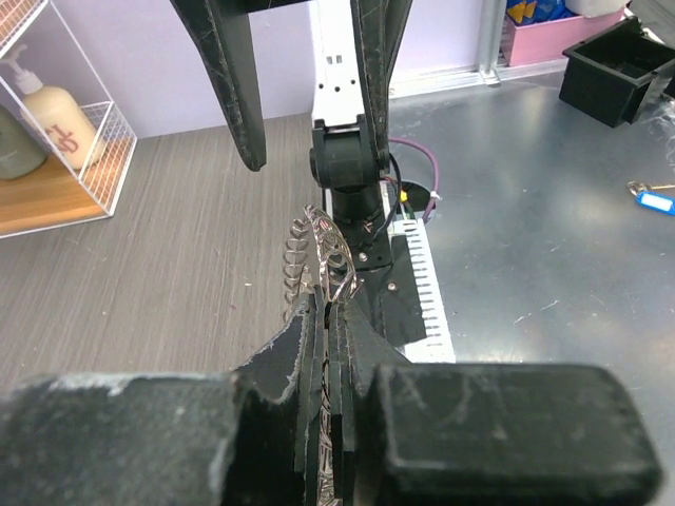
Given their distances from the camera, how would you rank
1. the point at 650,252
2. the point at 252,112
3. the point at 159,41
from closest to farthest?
1. the point at 252,112
2. the point at 650,252
3. the point at 159,41

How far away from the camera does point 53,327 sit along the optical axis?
1.740 feet

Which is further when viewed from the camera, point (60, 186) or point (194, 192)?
point (60, 186)

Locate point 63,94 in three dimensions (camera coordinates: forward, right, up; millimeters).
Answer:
(646, -433, 254)

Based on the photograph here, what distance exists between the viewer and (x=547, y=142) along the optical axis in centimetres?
59.6

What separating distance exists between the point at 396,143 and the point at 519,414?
2.106 feet

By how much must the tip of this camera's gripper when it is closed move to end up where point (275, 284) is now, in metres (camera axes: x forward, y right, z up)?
(0.371, -0.075, -0.018)

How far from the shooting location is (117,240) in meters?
0.607

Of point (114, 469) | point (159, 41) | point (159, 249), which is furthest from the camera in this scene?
point (159, 41)

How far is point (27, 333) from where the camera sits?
20.89 inches

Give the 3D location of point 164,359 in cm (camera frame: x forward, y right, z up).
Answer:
(47.9, -20.3, -12.2)

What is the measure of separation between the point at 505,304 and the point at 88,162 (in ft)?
2.252

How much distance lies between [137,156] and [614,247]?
29.16 inches

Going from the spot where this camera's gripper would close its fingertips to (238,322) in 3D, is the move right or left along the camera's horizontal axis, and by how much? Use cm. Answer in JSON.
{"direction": "left", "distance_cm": 11.6}

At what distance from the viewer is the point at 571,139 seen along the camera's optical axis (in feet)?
1.945

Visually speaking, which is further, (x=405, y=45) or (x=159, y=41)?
(x=405, y=45)

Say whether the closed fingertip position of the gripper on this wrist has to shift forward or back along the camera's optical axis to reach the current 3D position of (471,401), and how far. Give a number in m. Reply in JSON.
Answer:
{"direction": "back", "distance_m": 0.116}

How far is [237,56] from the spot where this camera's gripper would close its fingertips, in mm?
93

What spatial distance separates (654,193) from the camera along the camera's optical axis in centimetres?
51.1

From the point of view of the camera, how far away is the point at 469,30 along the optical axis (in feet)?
2.224

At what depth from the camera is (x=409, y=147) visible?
2.083 ft

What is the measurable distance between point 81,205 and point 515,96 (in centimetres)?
72.0

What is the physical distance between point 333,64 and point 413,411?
0.439 meters

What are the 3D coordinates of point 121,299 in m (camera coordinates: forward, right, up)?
(0.541, -0.285, -0.059)

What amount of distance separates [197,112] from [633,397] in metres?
0.750

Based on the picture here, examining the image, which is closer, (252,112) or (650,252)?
(252,112)

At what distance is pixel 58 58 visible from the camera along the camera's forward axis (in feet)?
2.113
